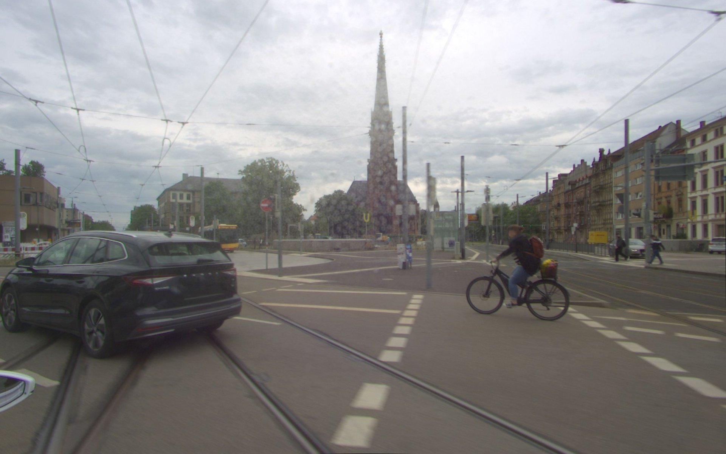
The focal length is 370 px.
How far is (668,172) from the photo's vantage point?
71.4 ft

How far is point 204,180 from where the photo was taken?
3111cm

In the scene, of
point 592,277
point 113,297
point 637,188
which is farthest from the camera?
point 637,188

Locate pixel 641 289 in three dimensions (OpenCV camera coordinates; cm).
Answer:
(859, 166, 1147)

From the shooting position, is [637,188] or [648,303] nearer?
[648,303]

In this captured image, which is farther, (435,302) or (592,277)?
(592,277)

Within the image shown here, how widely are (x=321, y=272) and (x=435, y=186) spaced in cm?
783

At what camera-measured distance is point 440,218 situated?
4068 cm

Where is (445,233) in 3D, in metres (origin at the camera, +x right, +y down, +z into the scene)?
(8.95, 0.00, 40.58)

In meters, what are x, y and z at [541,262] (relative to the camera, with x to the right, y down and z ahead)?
(3.15, 0.49, 6.58)

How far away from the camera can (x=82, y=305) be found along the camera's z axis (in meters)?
4.88

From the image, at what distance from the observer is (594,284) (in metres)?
12.9

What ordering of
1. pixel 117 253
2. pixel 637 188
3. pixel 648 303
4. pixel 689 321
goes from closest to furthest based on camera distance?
pixel 117 253, pixel 689 321, pixel 648 303, pixel 637 188

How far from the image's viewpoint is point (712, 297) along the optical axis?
9756 mm

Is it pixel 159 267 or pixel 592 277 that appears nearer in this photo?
pixel 159 267

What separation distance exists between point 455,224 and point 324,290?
3164cm

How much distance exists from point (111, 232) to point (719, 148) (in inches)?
2772

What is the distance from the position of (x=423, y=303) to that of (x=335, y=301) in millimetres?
2090

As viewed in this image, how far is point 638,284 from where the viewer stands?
12.9 metres

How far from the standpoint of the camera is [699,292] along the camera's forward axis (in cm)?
1073

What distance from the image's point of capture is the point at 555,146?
55.1 ft

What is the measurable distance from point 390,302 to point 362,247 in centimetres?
3680

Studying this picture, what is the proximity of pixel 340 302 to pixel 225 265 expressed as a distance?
13.5ft
